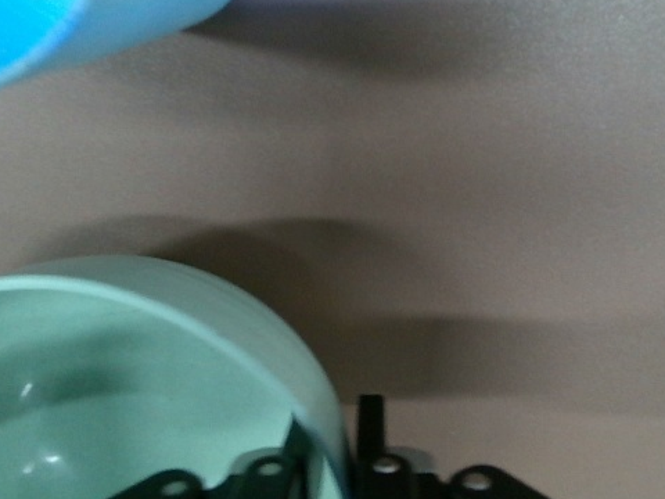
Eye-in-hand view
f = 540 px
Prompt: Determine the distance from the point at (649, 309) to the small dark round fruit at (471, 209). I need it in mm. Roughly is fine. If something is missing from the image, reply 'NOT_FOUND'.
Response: NOT_FOUND

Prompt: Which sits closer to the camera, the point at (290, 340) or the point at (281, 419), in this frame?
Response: the point at (290, 340)

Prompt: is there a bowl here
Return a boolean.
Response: true

